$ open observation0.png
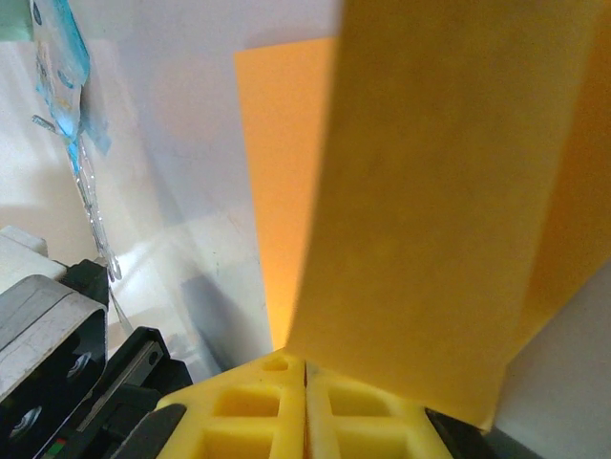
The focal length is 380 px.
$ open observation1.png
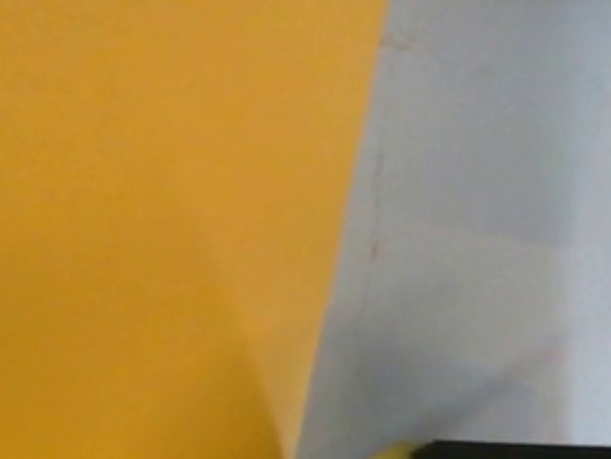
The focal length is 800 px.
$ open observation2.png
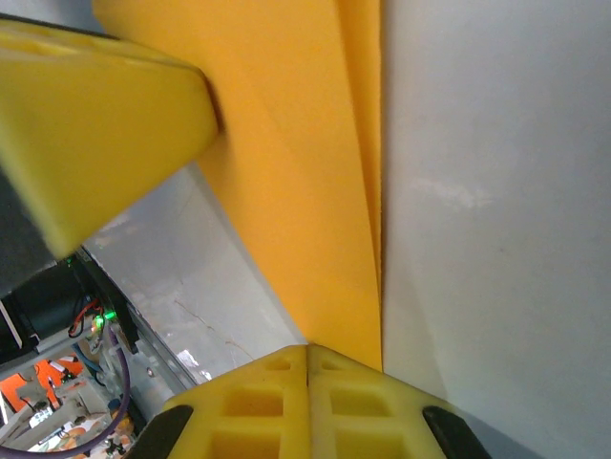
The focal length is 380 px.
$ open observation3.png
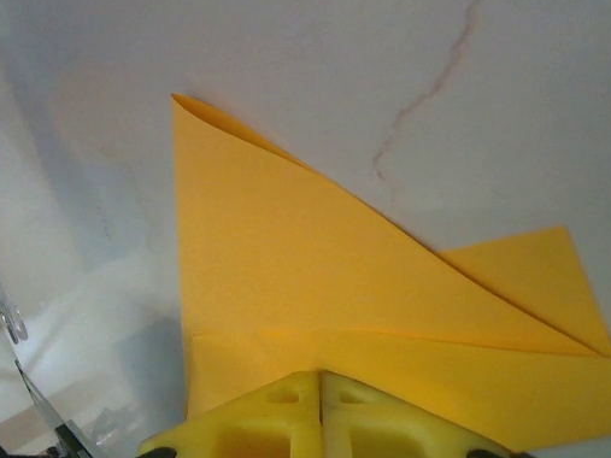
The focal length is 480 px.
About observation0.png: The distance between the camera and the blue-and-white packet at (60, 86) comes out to 10.7 inches.
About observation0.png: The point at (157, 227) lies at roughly 8.1 inches from the camera.
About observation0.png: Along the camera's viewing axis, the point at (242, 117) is 3.5 inches out.
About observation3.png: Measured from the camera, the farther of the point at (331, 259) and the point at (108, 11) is the point at (108, 11).
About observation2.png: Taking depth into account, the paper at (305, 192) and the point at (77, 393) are 54.2 inches apart.
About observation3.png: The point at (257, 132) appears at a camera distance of 3.2 inches.
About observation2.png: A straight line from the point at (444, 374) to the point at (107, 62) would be 3.0 inches long.
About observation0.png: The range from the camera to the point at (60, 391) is 4.7 inches.
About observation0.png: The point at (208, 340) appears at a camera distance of 7.6 inches.
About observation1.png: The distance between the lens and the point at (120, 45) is 3.4 inches.
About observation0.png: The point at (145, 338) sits 6.9 inches from the camera.
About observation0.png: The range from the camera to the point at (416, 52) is 1.9 inches.
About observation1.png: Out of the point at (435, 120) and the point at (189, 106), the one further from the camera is the point at (435, 120).
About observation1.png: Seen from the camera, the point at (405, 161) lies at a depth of 5.8 inches.
